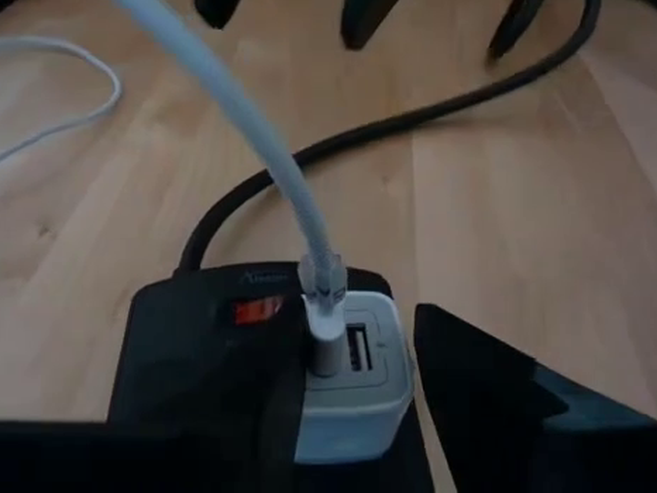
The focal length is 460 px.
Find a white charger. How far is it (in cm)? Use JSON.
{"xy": [351, 373], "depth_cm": 10.0}
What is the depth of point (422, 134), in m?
0.227
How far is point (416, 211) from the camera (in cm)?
19.6
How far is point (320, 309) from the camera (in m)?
0.095
